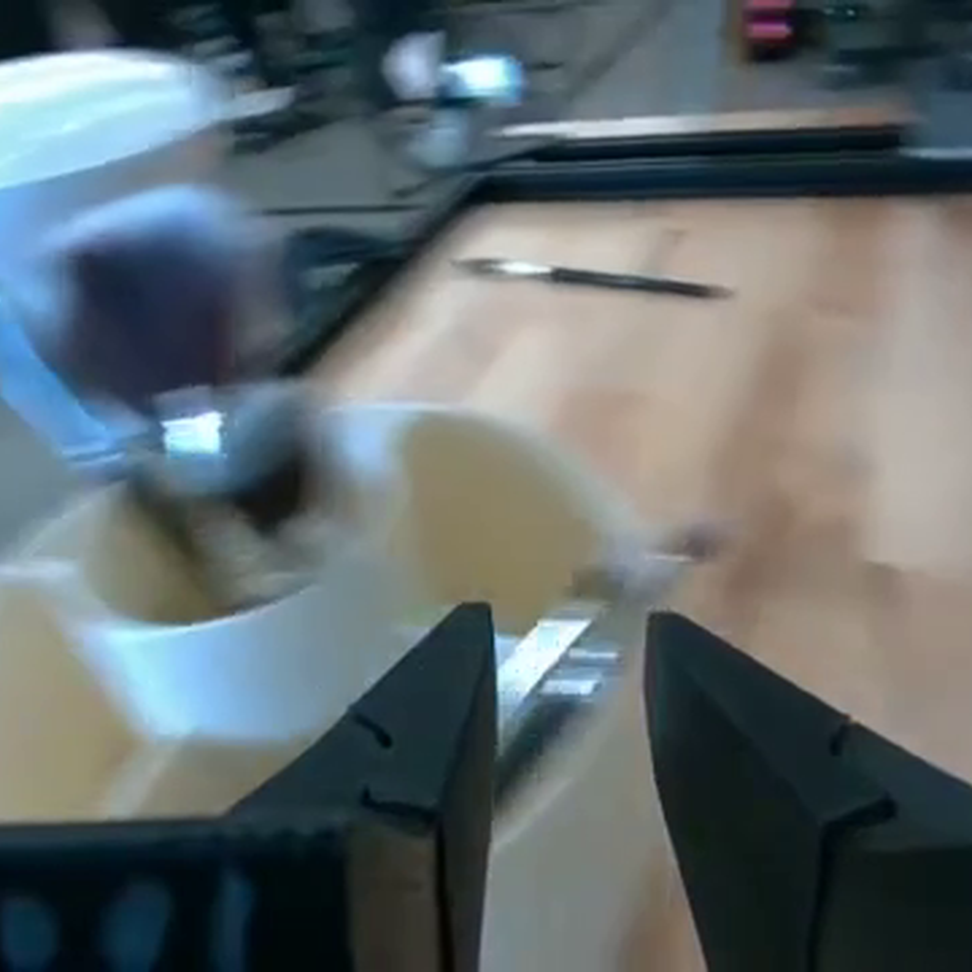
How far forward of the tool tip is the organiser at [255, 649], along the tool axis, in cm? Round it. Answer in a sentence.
The gripper's remaining advance to be level with the organiser at [255, 649] is 3 cm.

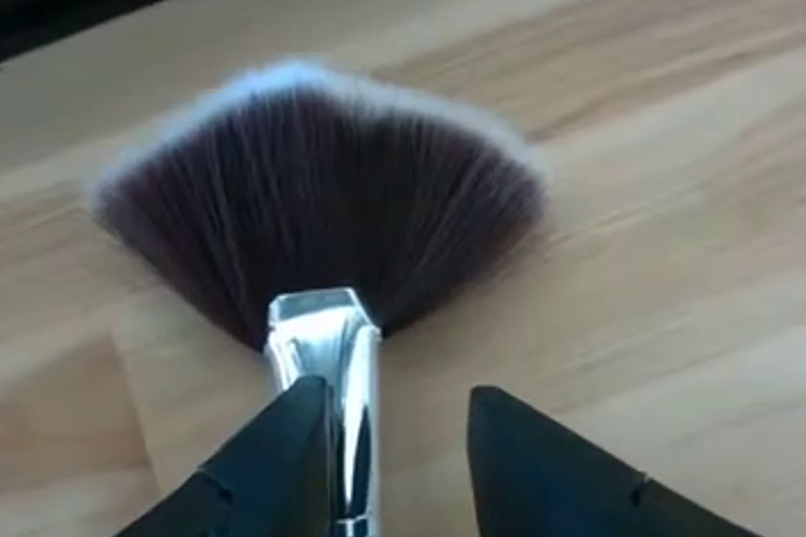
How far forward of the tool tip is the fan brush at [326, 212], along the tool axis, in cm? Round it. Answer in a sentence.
The gripper's remaining advance to be level with the fan brush at [326, 212] is 1 cm.

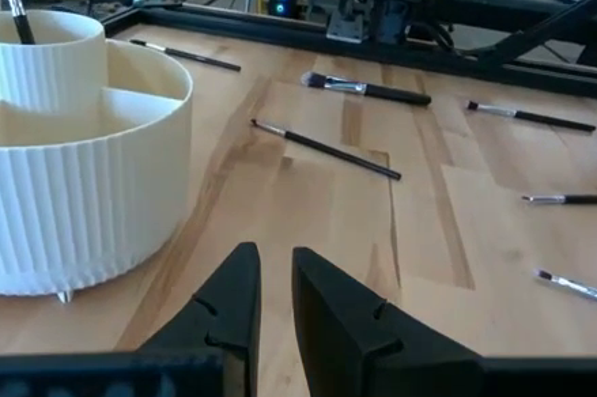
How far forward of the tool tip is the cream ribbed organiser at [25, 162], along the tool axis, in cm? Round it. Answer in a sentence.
The gripper's remaining advance to be level with the cream ribbed organiser at [25, 162] is 6 cm.

